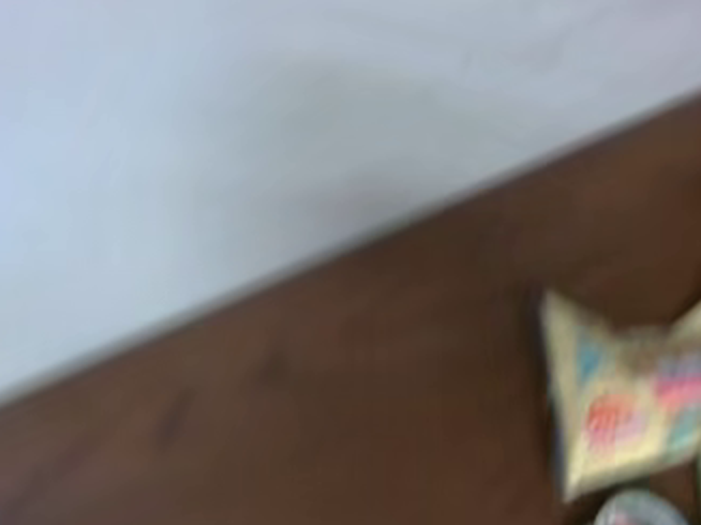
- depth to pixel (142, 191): 476mm.
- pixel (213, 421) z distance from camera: 533mm.
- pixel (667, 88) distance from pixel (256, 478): 484mm.
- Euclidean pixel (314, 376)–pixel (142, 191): 190mm.
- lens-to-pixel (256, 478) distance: 500mm.
